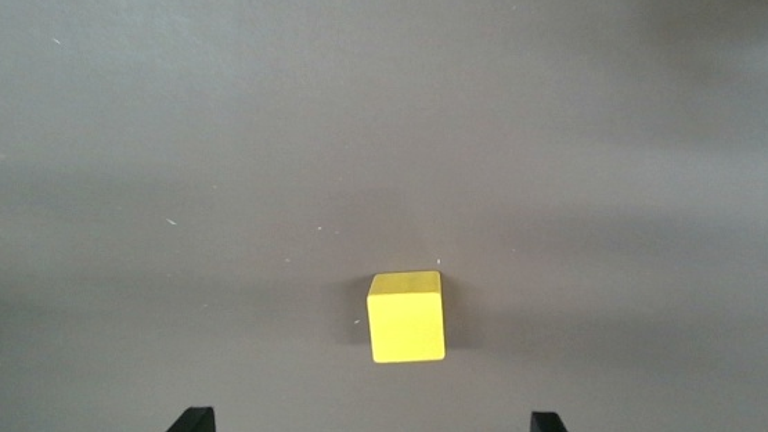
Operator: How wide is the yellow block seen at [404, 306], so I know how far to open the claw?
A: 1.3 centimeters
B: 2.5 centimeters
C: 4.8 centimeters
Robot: C
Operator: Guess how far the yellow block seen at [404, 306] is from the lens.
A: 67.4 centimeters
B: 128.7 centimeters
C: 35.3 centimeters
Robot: C
